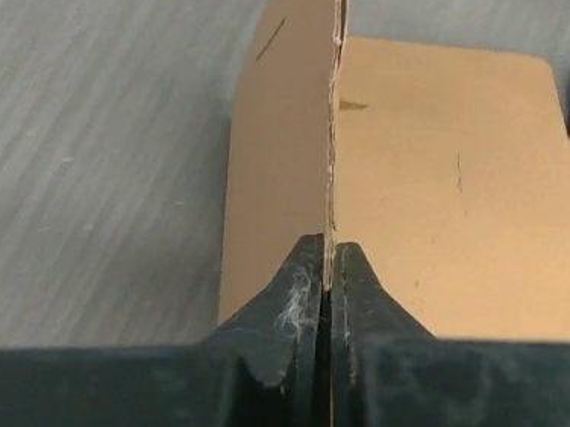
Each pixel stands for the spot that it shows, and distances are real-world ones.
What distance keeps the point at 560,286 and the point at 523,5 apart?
0.203 meters

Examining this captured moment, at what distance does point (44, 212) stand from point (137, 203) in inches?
2.05

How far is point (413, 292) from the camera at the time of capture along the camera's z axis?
368mm

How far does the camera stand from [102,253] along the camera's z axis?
1.174 feet

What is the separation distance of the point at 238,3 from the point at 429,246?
0.656 feet

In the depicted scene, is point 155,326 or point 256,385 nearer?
point 256,385

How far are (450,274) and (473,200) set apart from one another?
0.168 feet

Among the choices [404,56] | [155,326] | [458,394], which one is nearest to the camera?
[458,394]

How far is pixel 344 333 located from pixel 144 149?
0.300 m

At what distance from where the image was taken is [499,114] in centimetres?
39.0

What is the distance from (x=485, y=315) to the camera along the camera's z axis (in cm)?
37.3

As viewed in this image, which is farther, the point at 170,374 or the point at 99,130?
the point at 99,130

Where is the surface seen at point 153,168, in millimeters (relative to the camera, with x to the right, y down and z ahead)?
(-79, -28, 366)

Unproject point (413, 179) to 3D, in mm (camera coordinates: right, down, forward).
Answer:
(82, -22, 377)

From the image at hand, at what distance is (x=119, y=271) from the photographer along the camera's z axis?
35.8 centimetres

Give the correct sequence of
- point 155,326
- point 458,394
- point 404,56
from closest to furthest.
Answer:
point 458,394 < point 155,326 < point 404,56

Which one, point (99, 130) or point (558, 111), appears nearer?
point (99, 130)

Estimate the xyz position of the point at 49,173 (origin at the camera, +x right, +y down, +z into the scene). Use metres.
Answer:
(-0.138, -0.024, 0.359)

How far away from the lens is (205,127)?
1.224 feet

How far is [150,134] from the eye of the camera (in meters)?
0.368

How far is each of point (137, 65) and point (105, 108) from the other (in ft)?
0.108

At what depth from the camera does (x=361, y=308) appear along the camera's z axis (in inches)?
3.84

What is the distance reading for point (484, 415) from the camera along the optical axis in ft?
0.107
